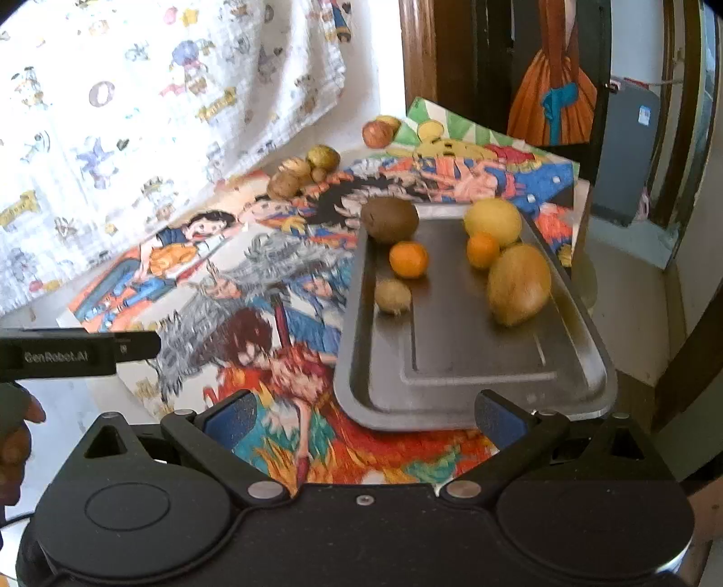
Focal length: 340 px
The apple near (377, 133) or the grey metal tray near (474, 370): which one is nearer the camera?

The grey metal tray.

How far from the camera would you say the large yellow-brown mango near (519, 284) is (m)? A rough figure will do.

0.24 m.

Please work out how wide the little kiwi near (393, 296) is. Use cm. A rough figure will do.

3 cm.

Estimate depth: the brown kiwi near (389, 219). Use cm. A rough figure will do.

33 cm.

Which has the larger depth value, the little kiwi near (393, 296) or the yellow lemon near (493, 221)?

The yellow lemon.

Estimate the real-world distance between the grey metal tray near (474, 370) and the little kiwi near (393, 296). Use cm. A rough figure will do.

9 cm.

